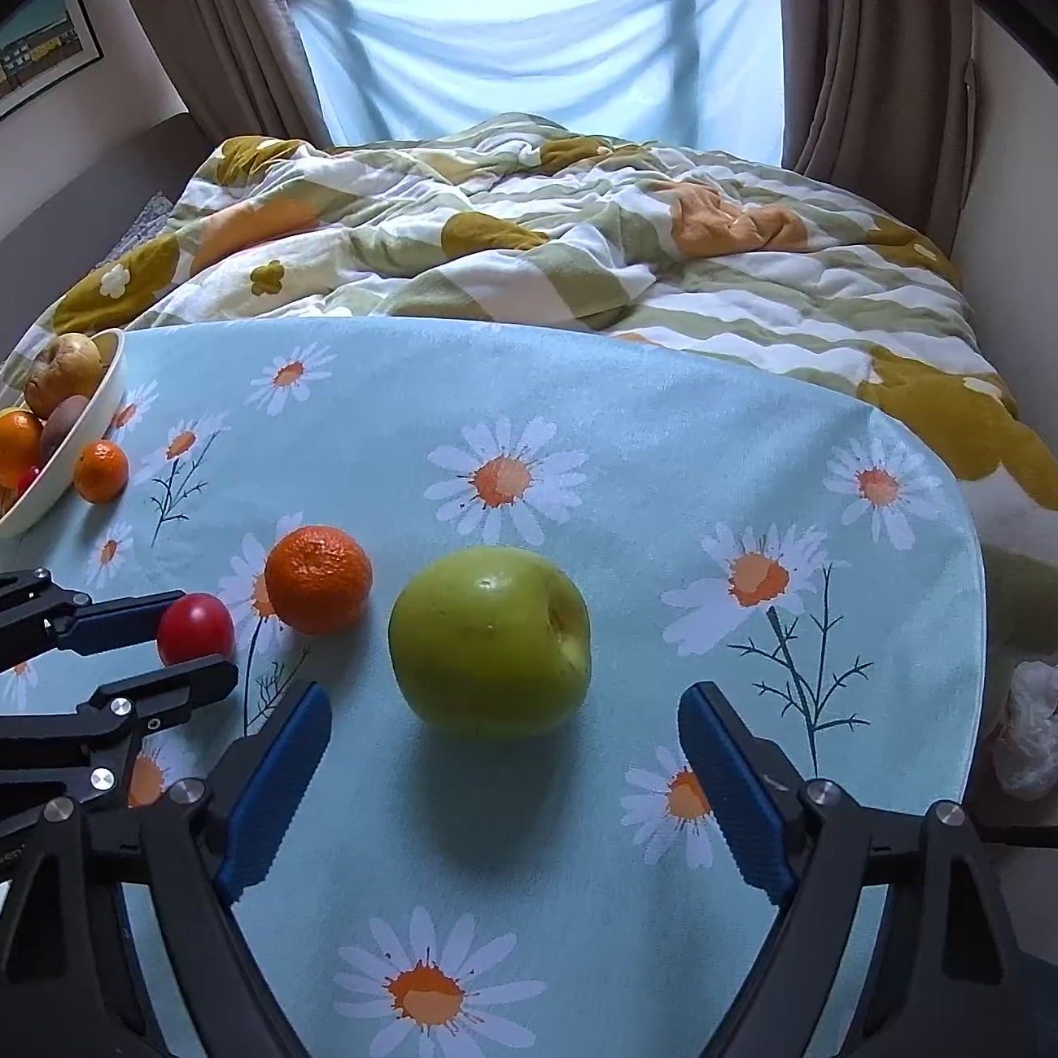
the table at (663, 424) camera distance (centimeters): 18.8
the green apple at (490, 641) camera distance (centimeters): 10.8
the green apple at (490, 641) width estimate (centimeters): 5.1
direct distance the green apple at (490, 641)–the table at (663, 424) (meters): 0.126
